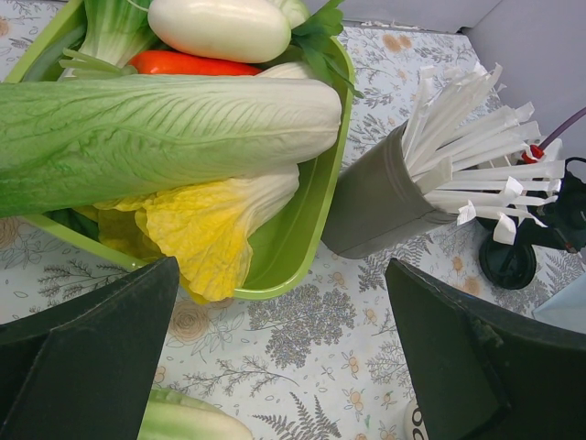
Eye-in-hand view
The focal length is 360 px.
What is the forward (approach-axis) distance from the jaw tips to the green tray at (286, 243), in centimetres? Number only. 14.0
